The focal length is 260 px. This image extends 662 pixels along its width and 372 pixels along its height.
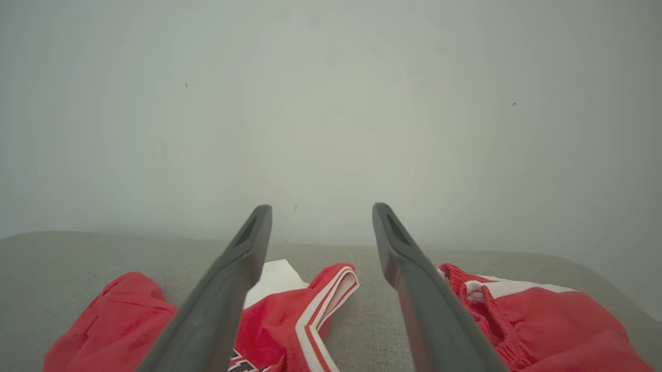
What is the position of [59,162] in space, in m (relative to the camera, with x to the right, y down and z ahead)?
(-0.636, -0.096, 0.561)

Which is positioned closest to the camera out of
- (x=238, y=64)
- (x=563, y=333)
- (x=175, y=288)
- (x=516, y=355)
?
(x=516, y=355)

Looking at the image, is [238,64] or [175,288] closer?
[175,288]

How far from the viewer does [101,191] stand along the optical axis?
1.887 ft

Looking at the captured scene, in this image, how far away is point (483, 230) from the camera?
496mm

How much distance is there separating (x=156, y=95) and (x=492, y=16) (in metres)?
0.59

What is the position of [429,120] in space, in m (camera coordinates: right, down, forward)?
(0.169, -0.144, 0.433)

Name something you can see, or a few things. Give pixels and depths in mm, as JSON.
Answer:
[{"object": "garment", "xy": [289, 314], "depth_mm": 211}]

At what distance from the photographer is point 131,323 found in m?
0.21

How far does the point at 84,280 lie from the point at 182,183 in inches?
10.22

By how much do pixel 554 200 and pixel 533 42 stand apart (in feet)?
0.90

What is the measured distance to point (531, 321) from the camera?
0.737 ft

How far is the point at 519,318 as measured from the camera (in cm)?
22.5

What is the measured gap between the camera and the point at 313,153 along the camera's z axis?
48.1cm

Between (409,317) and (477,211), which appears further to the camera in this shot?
(477,211)

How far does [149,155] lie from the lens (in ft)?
1.72

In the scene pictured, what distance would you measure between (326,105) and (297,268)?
0.28 metres

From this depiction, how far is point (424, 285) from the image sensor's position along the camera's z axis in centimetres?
7.4
